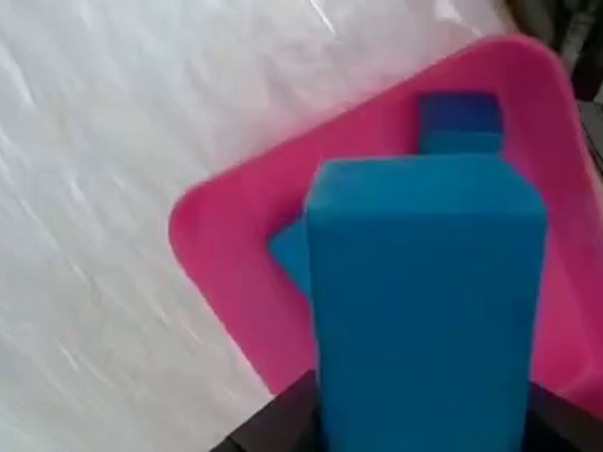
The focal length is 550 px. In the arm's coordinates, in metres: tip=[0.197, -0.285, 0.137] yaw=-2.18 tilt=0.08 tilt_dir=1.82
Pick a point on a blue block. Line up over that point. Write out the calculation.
Blue block: pixel (422, 347)
Where the gripper would land: (404, 400)
Error right in the picture ≈ 0.001 m
Error up in the picture ≈ 0.025 m
Picture right, in the arm's axes = (cos(yaw), sin(yaw)) = (cos(-2.18), sin(-2.18)) = (-0.572, -0.820)
Picture up, in the arm's axes = (-sin(yaw), cos(yaw)) = (0.820, -0.572)
Move = error right × picture right + error up × picture up = 0.001 × (-0.572, -0.820) + 0.025 × (0.820, -0.572) = (0.020, -0.015) m
Target = tip + move = (0.197, -0.285) + (0.020, -0.015) = (0.217, -0.300) m
Distance to move = √(0.020² + (-0.015)²) = 0.025 m
Already lined up (within 0.02 m)? 0.025 ≥ 0.02, so no
